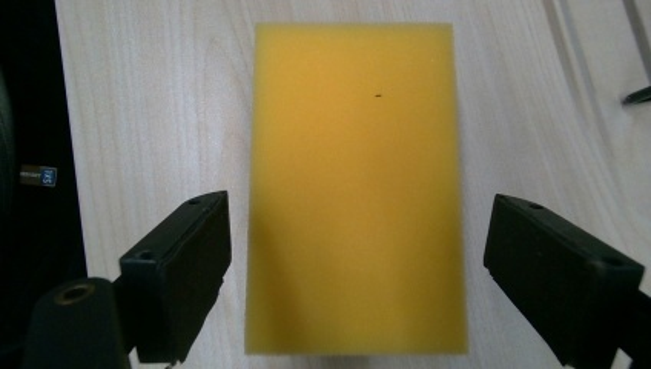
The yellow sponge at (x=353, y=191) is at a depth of 11.0 centimetres.
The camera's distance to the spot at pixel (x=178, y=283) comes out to 6.8 centimetres.
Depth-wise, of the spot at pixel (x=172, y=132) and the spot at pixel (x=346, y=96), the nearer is the spot at pixel (x=346, y=96).
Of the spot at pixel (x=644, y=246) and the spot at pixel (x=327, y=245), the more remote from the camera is the spot at pixel (x=644, y=246).
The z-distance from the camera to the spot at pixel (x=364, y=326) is 10.5 centimetres.
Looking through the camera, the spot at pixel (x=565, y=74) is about 14.9 centimetres away.
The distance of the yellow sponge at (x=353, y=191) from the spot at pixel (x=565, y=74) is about 11.8 centimetres.
